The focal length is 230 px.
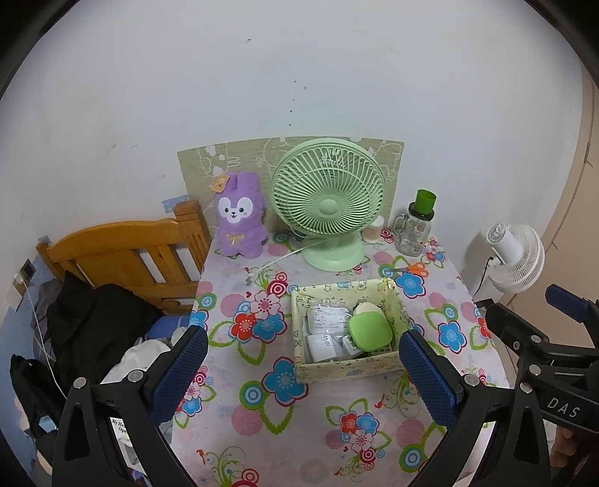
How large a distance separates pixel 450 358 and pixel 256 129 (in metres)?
0.680

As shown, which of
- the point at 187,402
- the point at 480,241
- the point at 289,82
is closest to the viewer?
the point at 187,402

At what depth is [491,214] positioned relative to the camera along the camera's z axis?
0.697 metres

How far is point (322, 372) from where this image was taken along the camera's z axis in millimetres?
329

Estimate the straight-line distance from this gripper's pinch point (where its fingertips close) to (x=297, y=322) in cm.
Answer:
25.1

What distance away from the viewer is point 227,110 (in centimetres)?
43.4

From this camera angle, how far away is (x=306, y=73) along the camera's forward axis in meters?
0.389

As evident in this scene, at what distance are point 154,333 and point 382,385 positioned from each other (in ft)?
2.644

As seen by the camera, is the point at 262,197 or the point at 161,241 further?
the point at 161,241

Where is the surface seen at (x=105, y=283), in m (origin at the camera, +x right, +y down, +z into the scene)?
(-0.850, 0.092, 0.725)

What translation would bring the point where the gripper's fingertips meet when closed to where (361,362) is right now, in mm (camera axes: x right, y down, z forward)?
(90, 117, 183)

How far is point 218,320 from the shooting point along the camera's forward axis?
47.7 centimetres

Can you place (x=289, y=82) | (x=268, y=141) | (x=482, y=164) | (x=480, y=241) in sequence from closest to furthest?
(x=289, y=82), (x=268, y=141), (x=482, y=164), (x=480, y=241)

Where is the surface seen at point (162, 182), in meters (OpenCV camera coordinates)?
(-0.393, -0.224, 0.534)

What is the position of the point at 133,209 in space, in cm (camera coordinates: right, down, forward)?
(-53.5, -16.5, 57.3)

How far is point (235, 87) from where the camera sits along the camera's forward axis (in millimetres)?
396

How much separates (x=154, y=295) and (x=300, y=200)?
2.544ft

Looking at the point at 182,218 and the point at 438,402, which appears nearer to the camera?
the point at 438,402

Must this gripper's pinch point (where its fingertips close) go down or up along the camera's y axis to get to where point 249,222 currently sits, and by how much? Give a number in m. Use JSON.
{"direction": "up", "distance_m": 0.131}

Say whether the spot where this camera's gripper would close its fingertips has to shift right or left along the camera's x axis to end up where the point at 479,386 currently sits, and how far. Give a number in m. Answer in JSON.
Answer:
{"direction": "right", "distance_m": 0.067}

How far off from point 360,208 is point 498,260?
689 mm

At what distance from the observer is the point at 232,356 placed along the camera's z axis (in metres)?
0.418

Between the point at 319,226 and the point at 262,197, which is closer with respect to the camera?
the point at 319,226

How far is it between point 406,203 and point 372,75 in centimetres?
40.3

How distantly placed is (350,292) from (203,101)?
0.541 meters

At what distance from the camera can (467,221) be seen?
2.359ft

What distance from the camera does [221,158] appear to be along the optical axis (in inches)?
20.46
